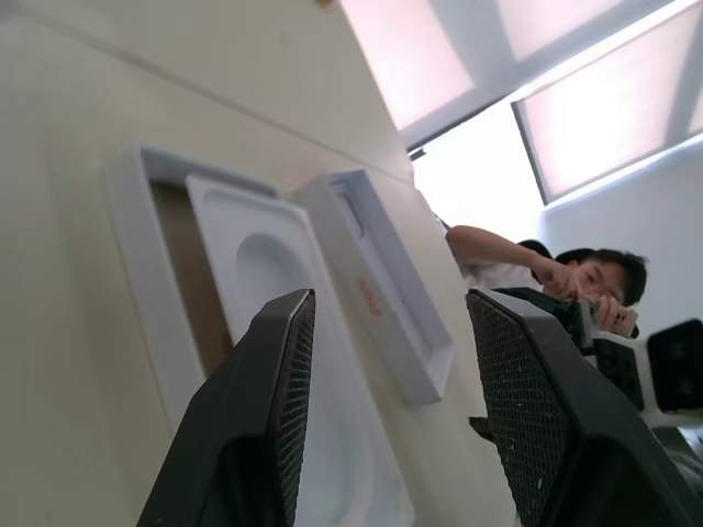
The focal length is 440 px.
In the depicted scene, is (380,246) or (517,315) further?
(380,246)

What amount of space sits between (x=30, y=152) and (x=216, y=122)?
0.132m

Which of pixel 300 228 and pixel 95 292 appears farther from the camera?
pixel 300 228

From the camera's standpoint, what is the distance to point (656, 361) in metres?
0.237

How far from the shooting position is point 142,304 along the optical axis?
0.532ft

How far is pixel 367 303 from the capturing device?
1.090 ft

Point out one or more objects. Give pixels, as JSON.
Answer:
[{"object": "person", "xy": [548, 275]}]

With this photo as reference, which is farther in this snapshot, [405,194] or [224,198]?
[405,194]

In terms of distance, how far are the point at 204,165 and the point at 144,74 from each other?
7.5 centimetres

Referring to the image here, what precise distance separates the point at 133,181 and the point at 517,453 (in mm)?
164

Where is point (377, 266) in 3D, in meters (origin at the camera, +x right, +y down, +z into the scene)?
(0.022, 0.002, 0.406)

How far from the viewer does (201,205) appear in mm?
182

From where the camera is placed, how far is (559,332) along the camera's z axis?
7.5cm

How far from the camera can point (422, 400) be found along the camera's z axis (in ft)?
1.121

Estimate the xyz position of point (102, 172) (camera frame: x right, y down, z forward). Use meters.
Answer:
(-0.104, -0.038, 0.176)

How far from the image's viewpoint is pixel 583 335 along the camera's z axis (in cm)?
25.7

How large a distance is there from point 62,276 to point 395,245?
30.7 centimetres

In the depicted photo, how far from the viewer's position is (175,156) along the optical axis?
189 mm
